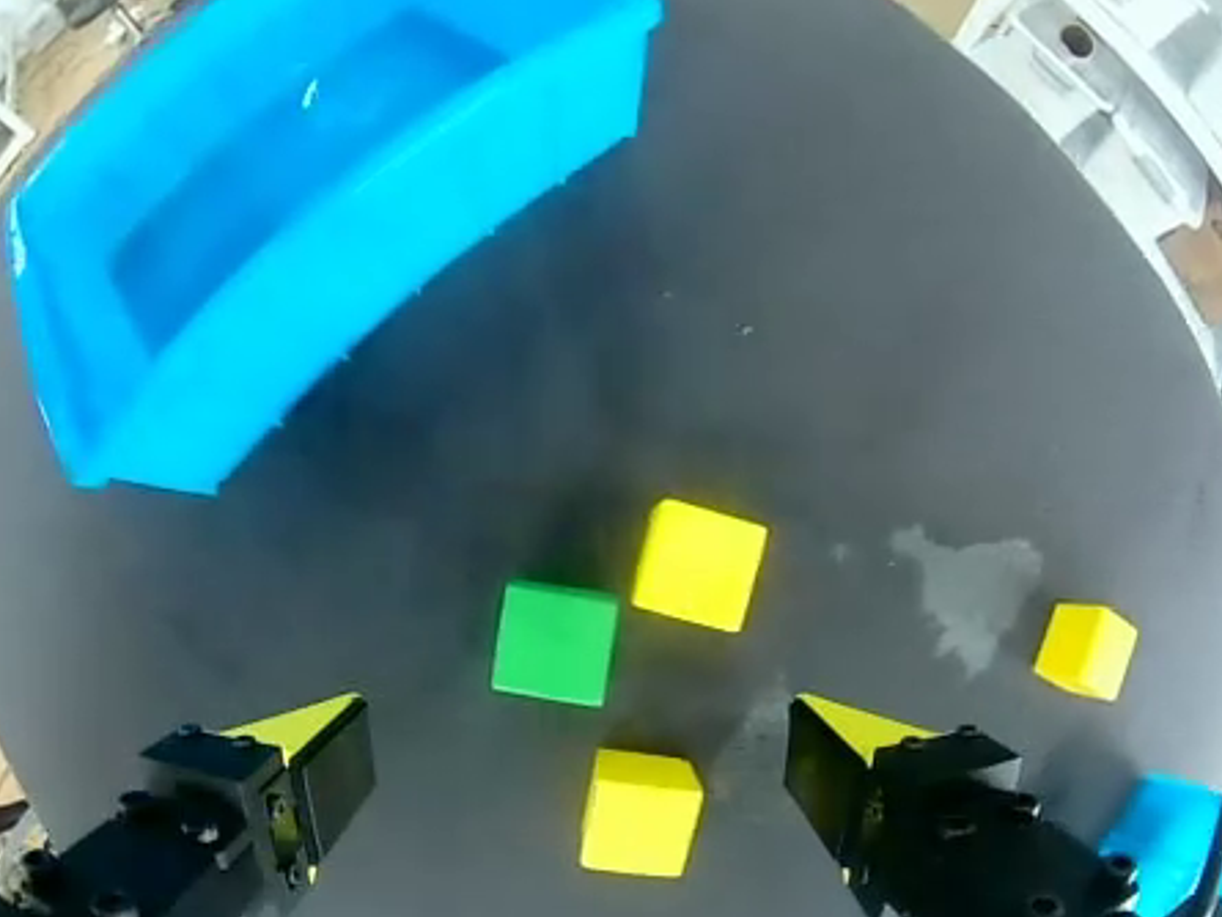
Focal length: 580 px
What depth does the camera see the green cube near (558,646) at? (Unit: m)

The depth is 0.148 m.

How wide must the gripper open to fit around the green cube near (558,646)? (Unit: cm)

I'd say 3.1 cm.

